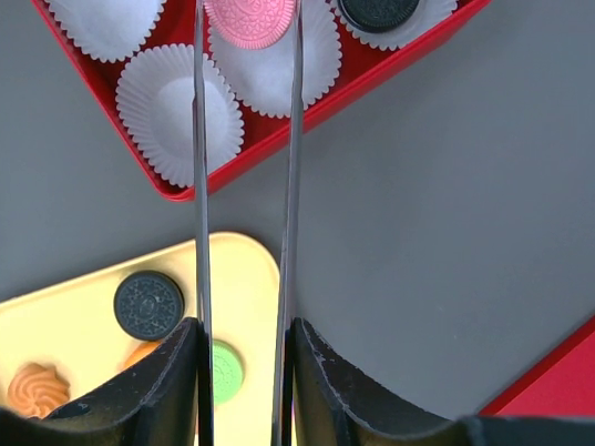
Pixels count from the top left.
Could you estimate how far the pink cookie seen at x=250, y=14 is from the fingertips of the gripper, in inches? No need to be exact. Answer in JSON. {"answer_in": 5}
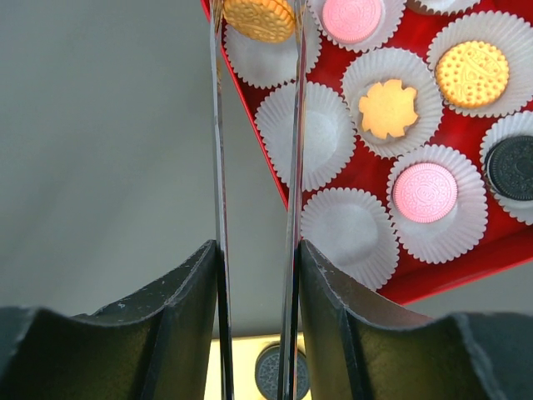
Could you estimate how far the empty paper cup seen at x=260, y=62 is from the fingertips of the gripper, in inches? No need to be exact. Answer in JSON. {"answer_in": 6}
